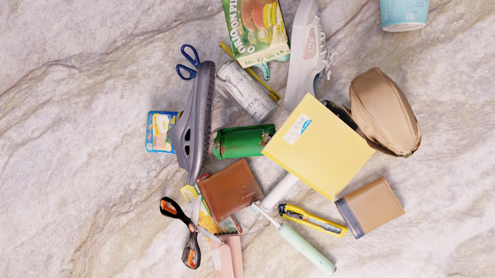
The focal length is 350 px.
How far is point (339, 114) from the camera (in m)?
0.720
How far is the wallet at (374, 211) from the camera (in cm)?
72.5
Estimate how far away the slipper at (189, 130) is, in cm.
74.9
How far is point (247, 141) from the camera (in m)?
0.704
